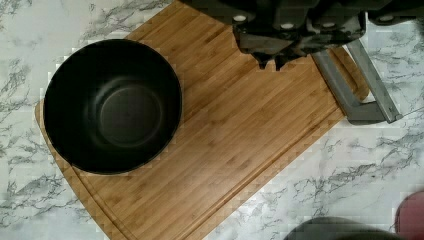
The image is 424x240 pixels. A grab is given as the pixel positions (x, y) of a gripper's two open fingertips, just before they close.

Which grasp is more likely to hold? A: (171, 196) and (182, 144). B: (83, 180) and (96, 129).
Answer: B

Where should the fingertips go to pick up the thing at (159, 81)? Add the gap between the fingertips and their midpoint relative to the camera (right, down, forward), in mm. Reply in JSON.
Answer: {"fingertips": [[135, 150], [139, 184]], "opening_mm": 43, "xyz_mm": [-99, 63, 385]}

